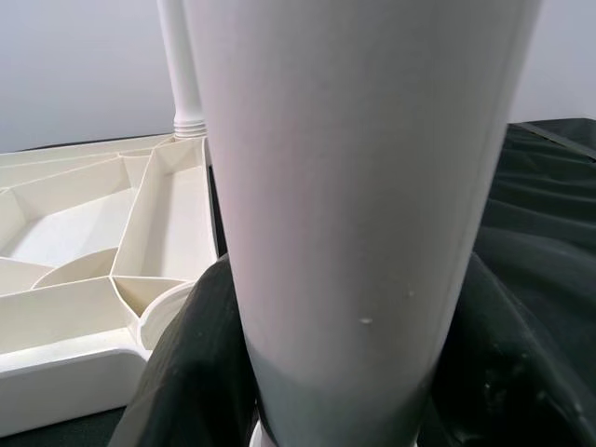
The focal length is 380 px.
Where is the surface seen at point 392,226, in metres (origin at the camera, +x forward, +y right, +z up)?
(0.054, 0.013, -0.001)

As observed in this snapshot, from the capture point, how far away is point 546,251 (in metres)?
0.253

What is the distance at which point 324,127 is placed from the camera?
4.8 centimetres

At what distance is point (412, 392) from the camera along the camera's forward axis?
6.0cm

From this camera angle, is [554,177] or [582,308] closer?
[582,308]

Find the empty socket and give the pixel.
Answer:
[171, 312]

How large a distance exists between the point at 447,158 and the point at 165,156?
0.432 meters

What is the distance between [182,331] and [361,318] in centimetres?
2.8

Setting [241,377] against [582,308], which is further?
[582,308]

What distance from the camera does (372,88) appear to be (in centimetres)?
4.5

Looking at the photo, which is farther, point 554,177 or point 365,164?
point 554,177

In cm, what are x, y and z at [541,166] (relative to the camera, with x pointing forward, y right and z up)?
(40.0, 25.4, 5.5)

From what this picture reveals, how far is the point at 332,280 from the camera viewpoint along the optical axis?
0.052 m

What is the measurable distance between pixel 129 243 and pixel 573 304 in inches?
10.29

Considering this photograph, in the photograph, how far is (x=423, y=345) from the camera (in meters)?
0.057

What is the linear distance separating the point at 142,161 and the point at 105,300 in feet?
0.819

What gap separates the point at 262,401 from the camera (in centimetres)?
6.6

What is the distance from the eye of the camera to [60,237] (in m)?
0.311
